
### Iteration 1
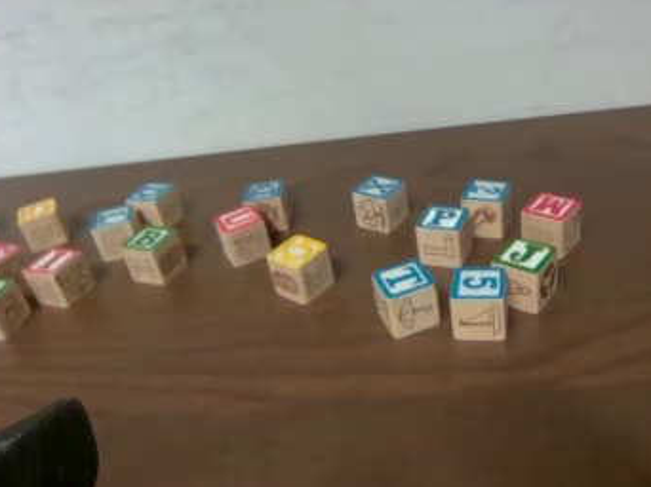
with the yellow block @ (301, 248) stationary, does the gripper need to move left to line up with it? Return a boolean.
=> True

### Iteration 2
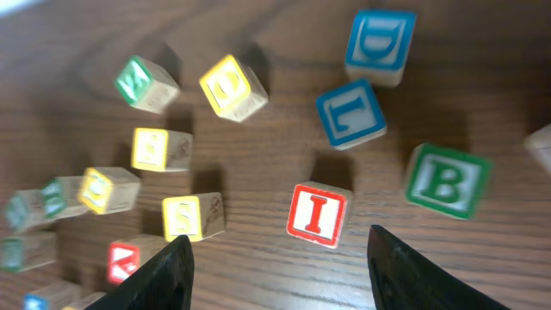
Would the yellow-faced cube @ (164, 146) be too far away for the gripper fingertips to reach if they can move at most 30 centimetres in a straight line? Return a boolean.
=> False
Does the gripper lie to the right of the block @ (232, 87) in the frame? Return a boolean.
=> True
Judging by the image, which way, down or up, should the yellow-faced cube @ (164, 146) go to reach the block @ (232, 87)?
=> up
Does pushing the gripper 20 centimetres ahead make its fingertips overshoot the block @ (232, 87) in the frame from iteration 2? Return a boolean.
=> True
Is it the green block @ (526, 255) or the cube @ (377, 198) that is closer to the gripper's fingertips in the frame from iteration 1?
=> green block
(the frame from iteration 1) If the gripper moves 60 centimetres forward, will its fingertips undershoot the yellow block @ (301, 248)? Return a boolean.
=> False
